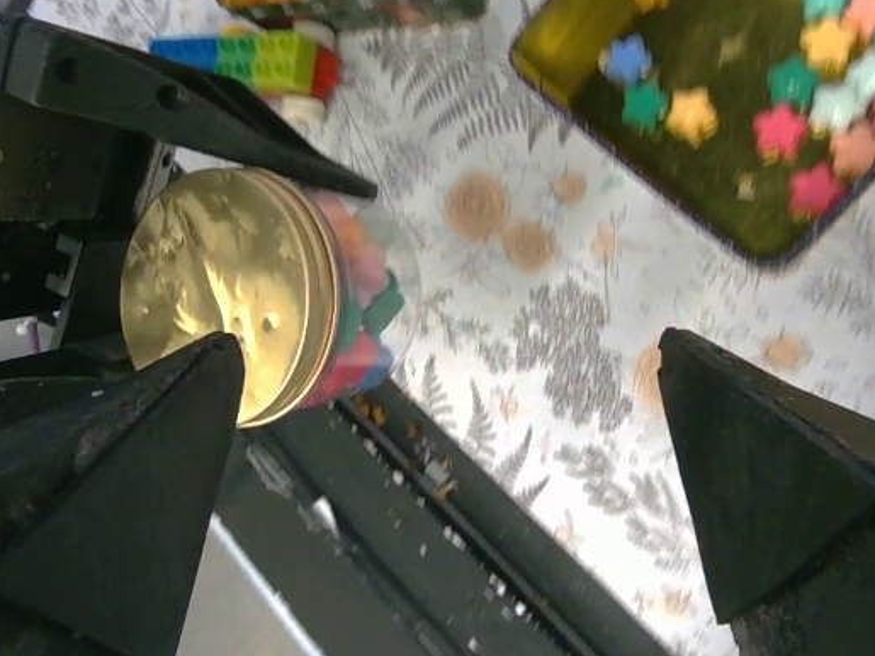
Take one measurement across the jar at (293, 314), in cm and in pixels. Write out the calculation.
True span ≈ 9.3 cm
Endpoints: (130, 250), (387, 351)
Apparent span = √((387 - 130)² + (351 - 250)²) = 276 px
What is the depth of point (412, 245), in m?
0.45
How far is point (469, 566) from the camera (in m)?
0.41
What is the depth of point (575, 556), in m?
0.39
